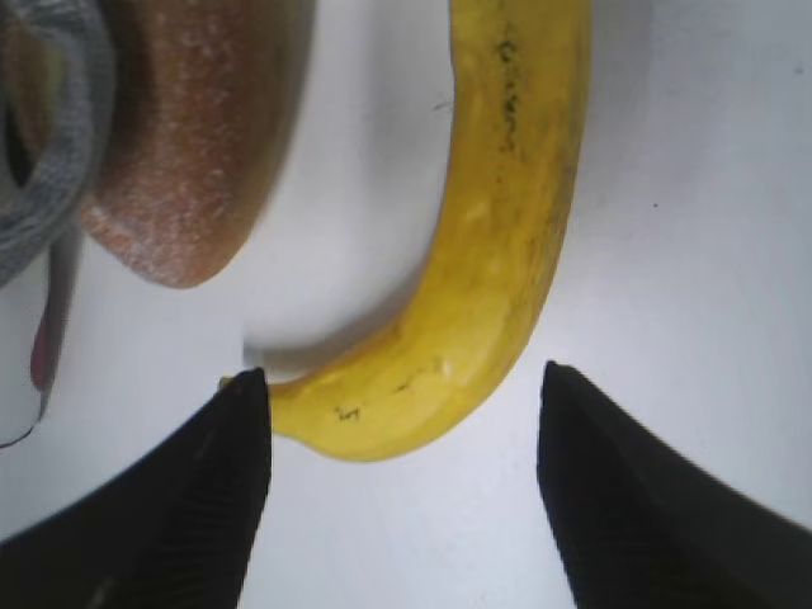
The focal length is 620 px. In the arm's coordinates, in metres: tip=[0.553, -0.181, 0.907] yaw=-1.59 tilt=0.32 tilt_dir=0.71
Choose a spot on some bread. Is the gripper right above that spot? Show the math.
Bread: at (192, 141)
Where the gripper would land: (463, 291)
Offset right in the image ≈ -0.081 m
Offset up in the image ≈ 0.053 m
Image right, in the arm's axes = (cos(yaw), sin(yaw)) = (cos(-1.59), sin(-1.59)) = (-0.019, -1.000)
Image up, in the arm's axes = (-sin(yaw), cos(yaw)) = (1.000, -0.019)
Move = offset right · image right + offset up · image up = -0.081 · (-0.019, -1.000) + 0.053 · (1.000, -0.019) = (0.055, 0.080) m
New position = tip + move = (0.553, -0.181) + (0.055, 0.080) = (0.608, -0.101) m
Length of the move = √(0.055² + 0.080²) = 0.097 m
Lined up (within 0.02 m)? 0.097 ≥ 0.02, so no
